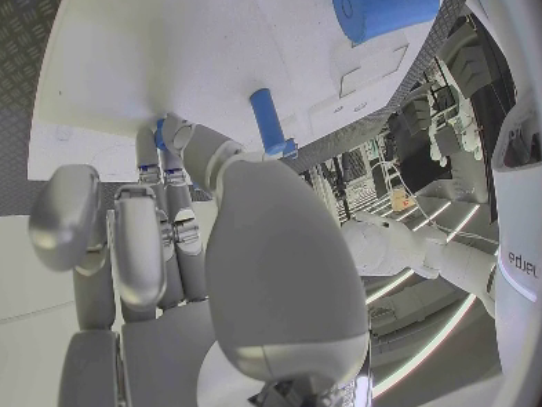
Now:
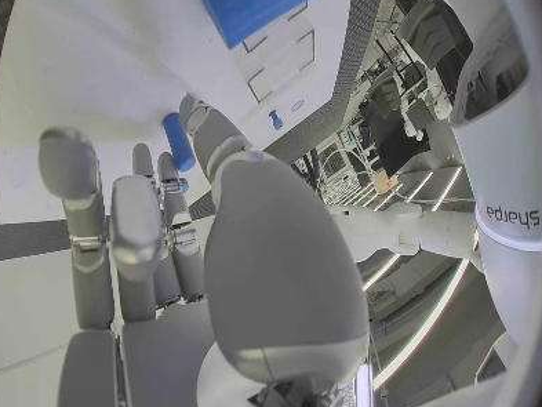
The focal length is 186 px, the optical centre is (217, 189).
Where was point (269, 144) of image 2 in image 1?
[319, 138]
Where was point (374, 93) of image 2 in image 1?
[406, 107]
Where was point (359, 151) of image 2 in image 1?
[381, 161]
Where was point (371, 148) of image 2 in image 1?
[393, 162]
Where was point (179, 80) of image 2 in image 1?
[280, 55]
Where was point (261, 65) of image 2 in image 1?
[357, 63]
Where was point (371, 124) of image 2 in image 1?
[397, 138]
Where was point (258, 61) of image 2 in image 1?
[355, 58]
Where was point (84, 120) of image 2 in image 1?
[165, 68]
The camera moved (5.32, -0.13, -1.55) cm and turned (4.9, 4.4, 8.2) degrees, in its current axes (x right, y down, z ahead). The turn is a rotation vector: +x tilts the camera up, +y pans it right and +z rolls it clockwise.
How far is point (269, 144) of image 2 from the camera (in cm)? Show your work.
Match in image 1: (319, 138)
Lens distortion: too large to triangulate
Depth ≈ 35.3 cm
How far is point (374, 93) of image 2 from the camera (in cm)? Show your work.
Match in image 1: (406, 107)
Lens distortion: too large to triangulate
Depth ≈ 125.2 cm
